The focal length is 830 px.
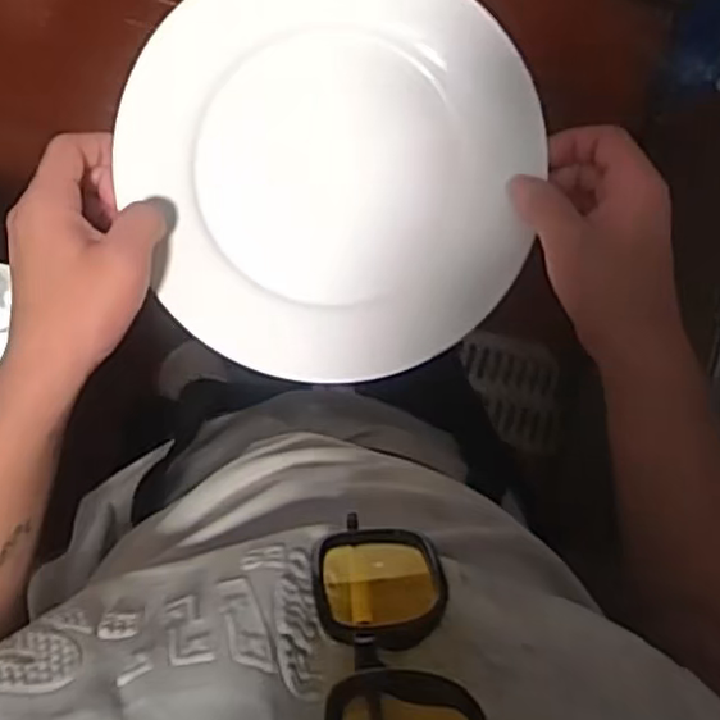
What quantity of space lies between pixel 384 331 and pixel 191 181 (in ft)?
0.48

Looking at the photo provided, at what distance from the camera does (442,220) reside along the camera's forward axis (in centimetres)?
50.6

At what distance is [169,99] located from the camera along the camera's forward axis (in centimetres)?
47.1

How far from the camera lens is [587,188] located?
50.4 cm

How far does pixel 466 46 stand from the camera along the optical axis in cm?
48.4

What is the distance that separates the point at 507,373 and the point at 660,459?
2.311 ft

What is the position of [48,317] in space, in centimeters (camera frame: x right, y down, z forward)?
(-15.8, -2.2, 40.9)

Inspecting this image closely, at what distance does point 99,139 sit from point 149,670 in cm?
30.9

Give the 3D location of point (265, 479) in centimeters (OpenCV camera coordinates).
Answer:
(-4.6, 5.7, 39.8)

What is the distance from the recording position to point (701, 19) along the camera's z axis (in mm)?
1301

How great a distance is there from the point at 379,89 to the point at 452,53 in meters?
0.05

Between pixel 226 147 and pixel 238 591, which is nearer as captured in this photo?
pixel 238 591

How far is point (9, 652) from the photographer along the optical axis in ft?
0.91

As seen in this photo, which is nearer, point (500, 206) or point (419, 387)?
point (500, 206)

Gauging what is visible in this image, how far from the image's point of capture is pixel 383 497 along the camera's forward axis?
15.27 inches

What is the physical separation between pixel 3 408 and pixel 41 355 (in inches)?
1.28

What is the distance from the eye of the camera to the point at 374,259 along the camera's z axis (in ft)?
1.67

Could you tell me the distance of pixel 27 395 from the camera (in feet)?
1.34

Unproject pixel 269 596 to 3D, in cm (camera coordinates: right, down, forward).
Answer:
(-3.3, 8.3, 29.8)

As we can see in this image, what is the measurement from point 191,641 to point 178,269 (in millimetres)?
258

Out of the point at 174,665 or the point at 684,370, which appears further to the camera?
the point at 684,370

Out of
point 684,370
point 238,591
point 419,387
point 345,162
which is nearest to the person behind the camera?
point 238,591

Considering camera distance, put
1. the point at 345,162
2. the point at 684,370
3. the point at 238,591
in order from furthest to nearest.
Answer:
1. the point at 345,162
2. the point at 684,370
3. the point at 238,591
